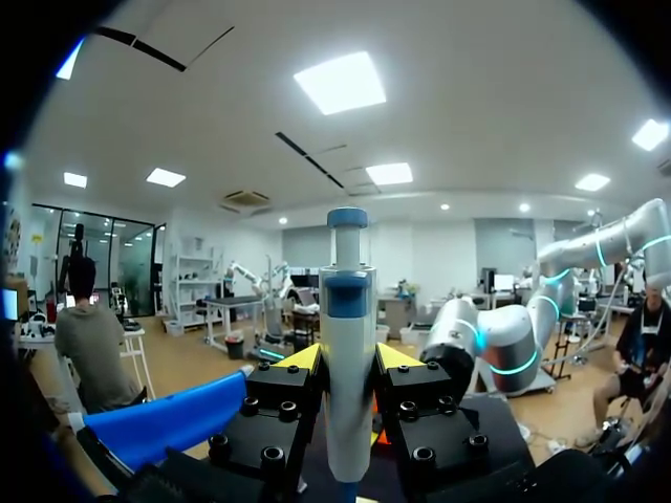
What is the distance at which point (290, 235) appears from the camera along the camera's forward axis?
6.330m

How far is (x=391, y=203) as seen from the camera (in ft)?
13.551

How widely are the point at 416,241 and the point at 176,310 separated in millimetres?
5384

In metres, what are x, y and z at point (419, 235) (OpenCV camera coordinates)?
(1.738, -0.634, 5.034)

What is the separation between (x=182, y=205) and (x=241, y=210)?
55.02 inches

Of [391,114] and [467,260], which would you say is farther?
[467,260]

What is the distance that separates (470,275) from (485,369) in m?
3.161

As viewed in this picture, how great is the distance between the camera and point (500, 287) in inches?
166.49

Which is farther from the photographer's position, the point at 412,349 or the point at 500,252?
the point at 500,252

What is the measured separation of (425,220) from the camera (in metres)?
5.008

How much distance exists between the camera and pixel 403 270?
5095 mm

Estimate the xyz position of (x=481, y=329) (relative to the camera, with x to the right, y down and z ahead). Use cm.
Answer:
(24.4, 12.1, 33.4)

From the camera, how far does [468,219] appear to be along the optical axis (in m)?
4.695

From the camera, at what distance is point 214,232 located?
4431 mm

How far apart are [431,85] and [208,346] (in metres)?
4.223

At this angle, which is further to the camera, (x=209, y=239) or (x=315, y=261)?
(x=315, y=261)

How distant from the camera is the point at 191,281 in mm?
3624
